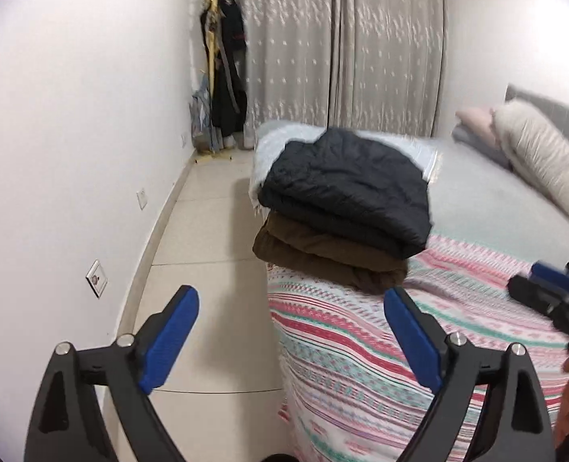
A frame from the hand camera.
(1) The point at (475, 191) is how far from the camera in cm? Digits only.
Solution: 86.4
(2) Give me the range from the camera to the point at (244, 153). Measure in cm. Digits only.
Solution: 219.1
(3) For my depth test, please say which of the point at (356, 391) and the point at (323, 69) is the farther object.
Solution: point at (323, 69)
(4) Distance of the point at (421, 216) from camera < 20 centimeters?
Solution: no
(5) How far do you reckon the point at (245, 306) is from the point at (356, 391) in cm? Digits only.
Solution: 68.8
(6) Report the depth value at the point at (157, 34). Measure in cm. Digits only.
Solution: 95.7
